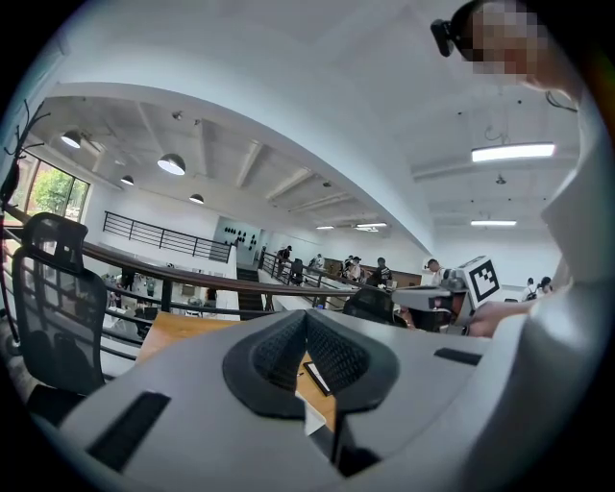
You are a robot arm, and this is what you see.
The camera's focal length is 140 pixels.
How far back from the lens is the surface at [273, 228]? Measure in feet. Roughly is fine. Number only.
23
How far back from the lens is the surface at [286, 171]? Measure in feet. Roughly is fine. Number only.
15
How far back from the lens is the surface at [401, 177]? Measure in feet. Roughly is fine. Number only.
8
How far back from the lens is the surface at [367, 186]? Measure in feet. Roughly is fine. Number only.
6
How far back from the lens is the surface at [279, 139]? Measure in feet. Roughly is fine. Number only.
4
